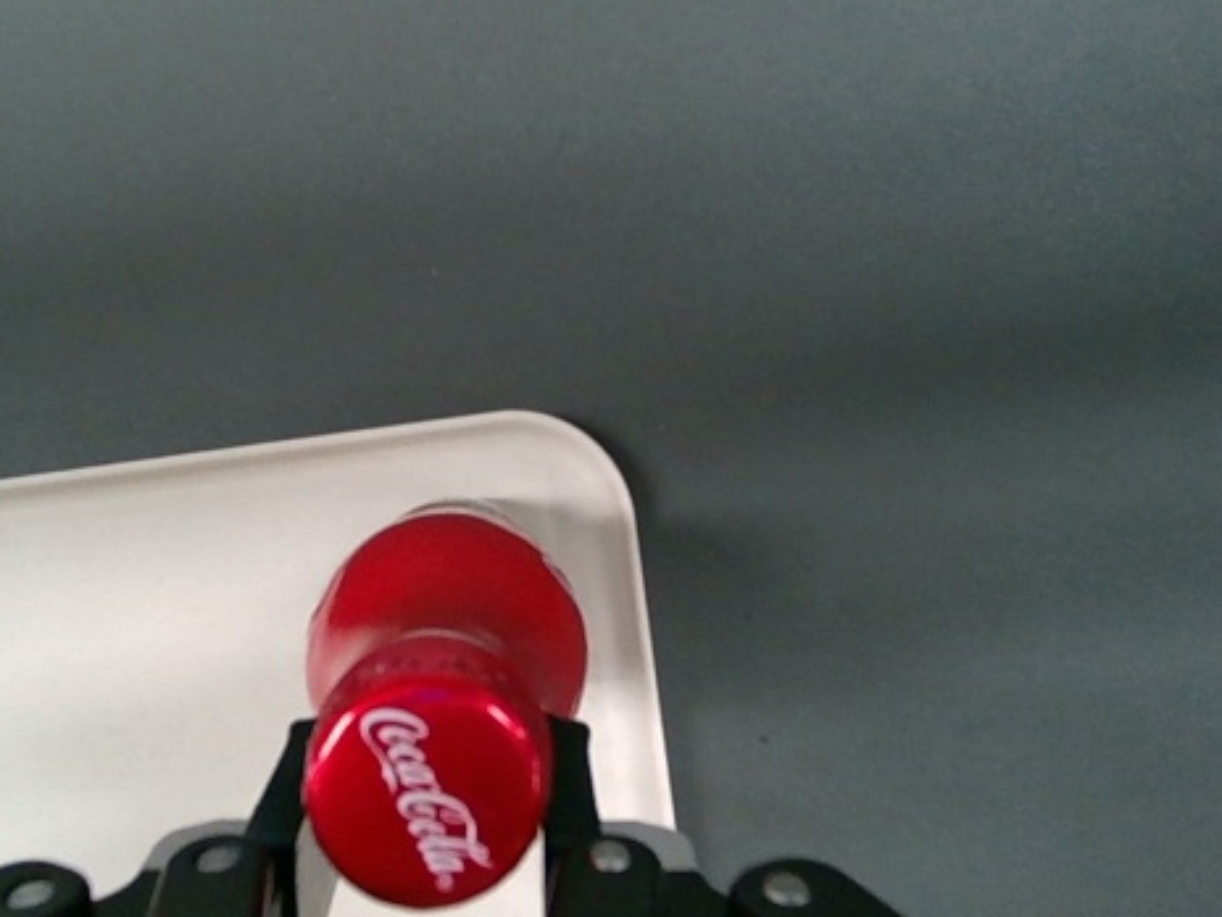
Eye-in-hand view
Is the red cap @ 433,747 less than 39 mm wide from edge to edge? True or false?
Answer:
true
what's the camera-frame offset from the red cap @ 433,747 to the bottle @ 443,639 (left/right, up/down, forward/back)?
Answer:
1 mm right, 9 mm up, 13 mm forward
